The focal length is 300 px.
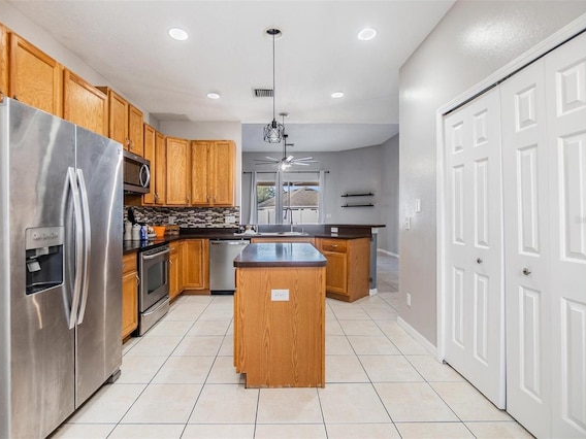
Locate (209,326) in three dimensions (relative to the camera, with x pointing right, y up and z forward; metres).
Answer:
(-0.90, -1.15, 3.17)

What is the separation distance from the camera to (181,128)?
4941mm

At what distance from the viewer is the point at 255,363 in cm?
202

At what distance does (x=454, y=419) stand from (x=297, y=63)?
323 centimetres

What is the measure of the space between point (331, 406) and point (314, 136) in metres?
6.26

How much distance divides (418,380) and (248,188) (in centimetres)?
753

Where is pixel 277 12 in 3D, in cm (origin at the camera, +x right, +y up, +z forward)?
(-13, 161, 233)

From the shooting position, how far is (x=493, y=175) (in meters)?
1.92

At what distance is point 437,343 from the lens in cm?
248

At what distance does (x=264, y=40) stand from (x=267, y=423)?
9.71 ft

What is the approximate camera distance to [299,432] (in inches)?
64.2

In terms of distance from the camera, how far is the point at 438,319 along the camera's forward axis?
2.47m

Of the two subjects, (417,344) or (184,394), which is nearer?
(184,394)

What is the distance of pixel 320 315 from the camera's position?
2.04 m

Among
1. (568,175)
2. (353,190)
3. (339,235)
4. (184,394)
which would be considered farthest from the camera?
(353,190)

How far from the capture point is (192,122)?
494 centimetres

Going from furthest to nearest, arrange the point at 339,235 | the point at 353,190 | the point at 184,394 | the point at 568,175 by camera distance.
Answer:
the point at 353,190
the point at 339,235
the point at 184,394
the point at 568,175

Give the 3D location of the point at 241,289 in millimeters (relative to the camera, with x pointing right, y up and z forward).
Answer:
(-349, -471, 2005)

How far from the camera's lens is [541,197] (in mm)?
1583

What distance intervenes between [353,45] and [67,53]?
8.85 ft

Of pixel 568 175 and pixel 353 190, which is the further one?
pixel 353 190

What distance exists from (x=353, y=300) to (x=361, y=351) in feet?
5.00

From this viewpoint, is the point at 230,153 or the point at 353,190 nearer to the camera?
the point at 230,153
